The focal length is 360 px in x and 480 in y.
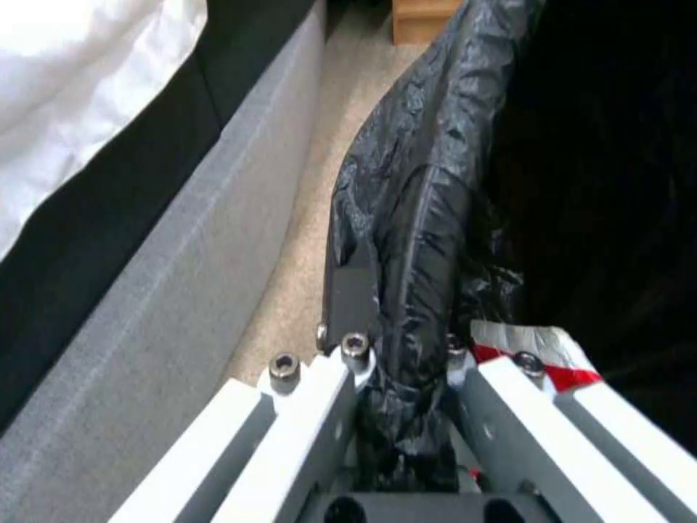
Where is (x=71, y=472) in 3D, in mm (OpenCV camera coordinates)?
(-222, 128, 285)

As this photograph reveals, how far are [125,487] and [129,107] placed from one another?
0.876 feet

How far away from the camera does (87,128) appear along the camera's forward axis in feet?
0.807

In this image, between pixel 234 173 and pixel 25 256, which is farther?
pixel 234 173

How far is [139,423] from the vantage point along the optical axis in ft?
1.138

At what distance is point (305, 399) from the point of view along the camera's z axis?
0.259 feet

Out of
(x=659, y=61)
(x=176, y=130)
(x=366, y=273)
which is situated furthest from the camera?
(x=176, y=130)

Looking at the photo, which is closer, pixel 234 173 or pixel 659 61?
pixel 659 61

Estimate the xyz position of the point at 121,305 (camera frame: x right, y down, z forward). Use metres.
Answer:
(-0.206, 0.031, 0.323)

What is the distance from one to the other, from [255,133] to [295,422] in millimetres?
461

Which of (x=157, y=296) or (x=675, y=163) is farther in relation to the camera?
(x=157, y=296)

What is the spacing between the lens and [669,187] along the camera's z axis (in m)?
0.183

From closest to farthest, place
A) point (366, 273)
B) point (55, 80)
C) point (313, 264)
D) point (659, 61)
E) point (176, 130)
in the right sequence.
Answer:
1. point (366, 273)
2. point (659, 61)
3. point (55, 80)
4. point (176, 130)
5. point (313, 264)

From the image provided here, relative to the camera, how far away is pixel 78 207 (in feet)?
0.939

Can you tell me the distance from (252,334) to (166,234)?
18.0 centimetres

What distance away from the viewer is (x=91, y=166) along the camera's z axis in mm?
292

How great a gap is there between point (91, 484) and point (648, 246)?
42.8 centimetres

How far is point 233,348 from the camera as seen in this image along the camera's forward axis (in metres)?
0.488

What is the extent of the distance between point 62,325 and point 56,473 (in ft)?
0.279

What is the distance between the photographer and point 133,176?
33.6 centimetres

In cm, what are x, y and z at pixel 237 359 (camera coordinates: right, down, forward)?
(-15.2, 10.2, 49.1)

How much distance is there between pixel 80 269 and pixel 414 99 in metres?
0.305

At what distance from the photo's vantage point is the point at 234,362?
19.22 inches
